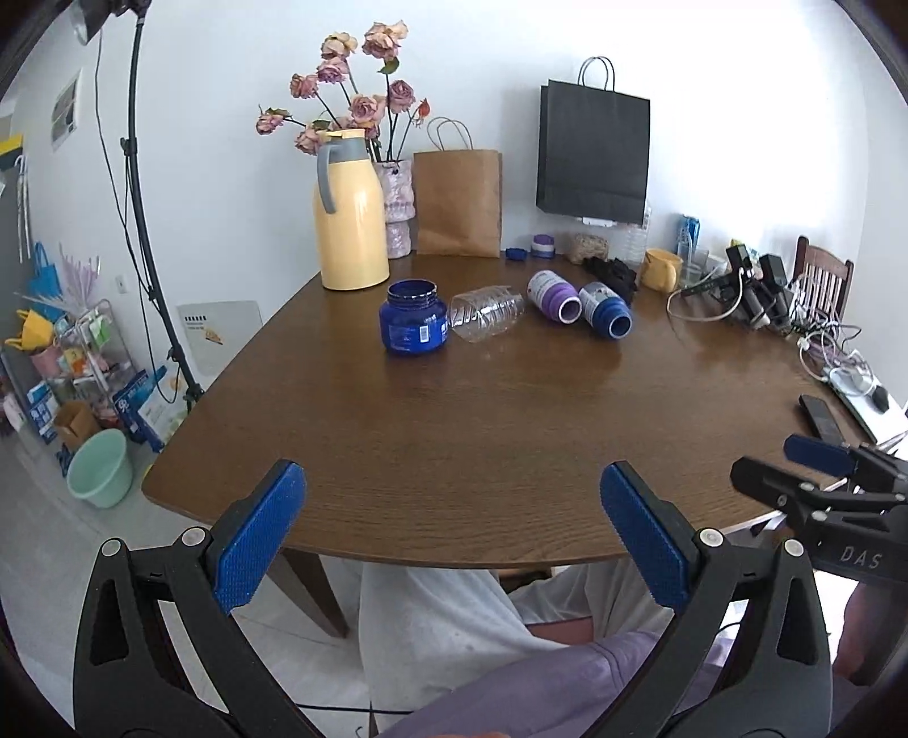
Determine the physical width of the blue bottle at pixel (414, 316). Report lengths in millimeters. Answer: Best guess: 82 mm.
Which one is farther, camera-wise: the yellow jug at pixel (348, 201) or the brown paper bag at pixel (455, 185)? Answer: the brown paper bag
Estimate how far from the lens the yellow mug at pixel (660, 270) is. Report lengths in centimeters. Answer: Its depth is about 63 cm.
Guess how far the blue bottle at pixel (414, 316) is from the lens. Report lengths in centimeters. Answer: 41 cm.
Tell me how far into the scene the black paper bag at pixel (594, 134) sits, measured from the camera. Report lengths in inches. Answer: It's roughly 24 in from the lens.
